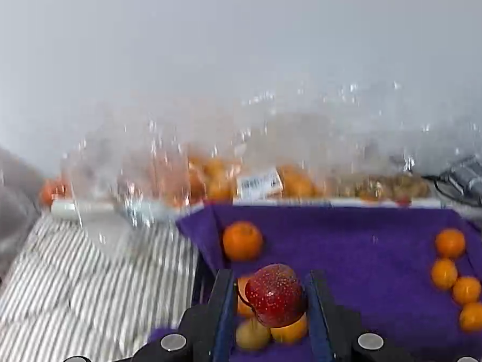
**What's the actual width across the small red fruit at <274, 288>? Answer in millimeters. Number only.**
20

**What's the depth of the purple towel at <375, 257> in this frame? Answer in millimeters. Number only.**
361

**The striped bedcover at <66, 301> is how far from the camera? Answer in millimeters. Number only.**
277

